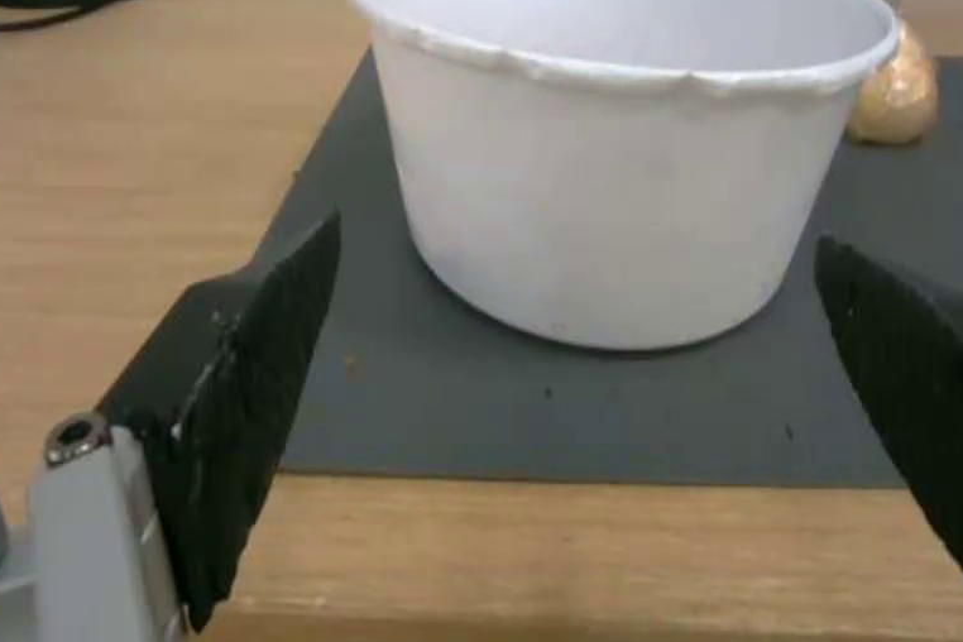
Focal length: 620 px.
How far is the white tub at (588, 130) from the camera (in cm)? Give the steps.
True span ≈ 17.5 cm
Opposite edges: (380, 93), (827, 173)
Span in pixels = sqrt((827 - 380)^2 + (173 - 93)^2) = 454 px
Depth = focal length * true span / span in pixels = 620 * 17.5 / 454 = 23.9 cm
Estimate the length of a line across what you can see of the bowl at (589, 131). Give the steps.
True span ≈ 17.3 cm
Opposite edges: (384, 108), (831, 160)
Span in pixels = sqrt((831 - 384)^2 + (160 - 108)^2) = 450 px
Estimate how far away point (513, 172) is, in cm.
20.9
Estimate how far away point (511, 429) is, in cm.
21.9
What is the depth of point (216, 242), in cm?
29.8
